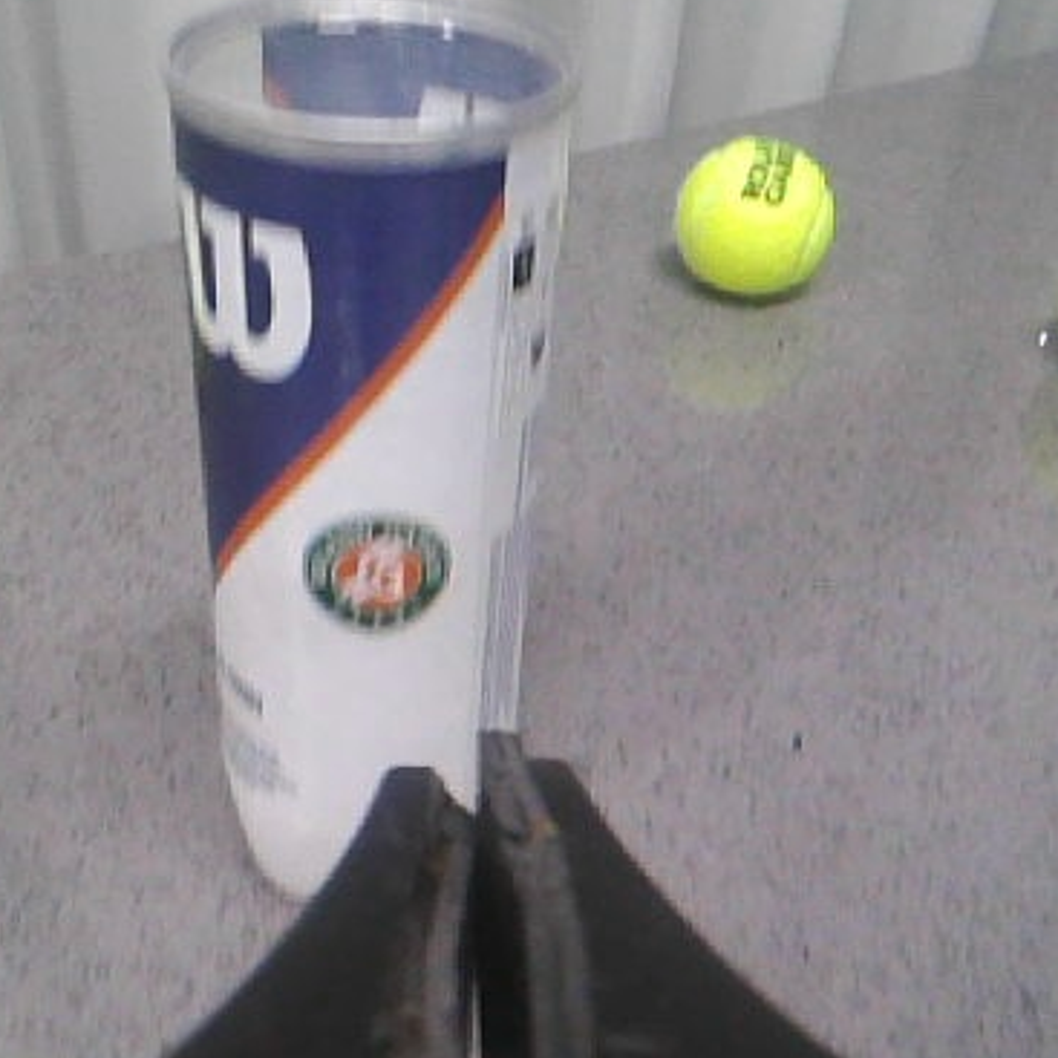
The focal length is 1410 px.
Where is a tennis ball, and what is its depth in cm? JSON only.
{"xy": [759, 217], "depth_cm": 58.6}
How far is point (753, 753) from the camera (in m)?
0.400
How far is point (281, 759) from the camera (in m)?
0.317
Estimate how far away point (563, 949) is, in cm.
8.8
